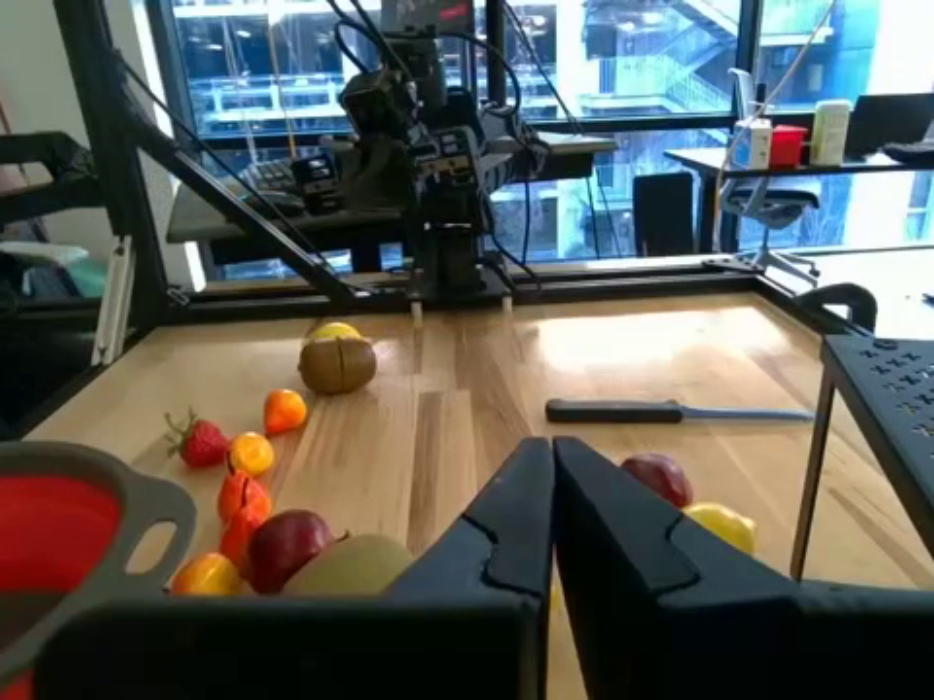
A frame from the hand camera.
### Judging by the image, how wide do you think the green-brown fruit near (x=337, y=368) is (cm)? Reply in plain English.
6.6 centimetres, roughly.

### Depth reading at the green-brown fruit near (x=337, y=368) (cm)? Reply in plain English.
About 54.1 centimetres.

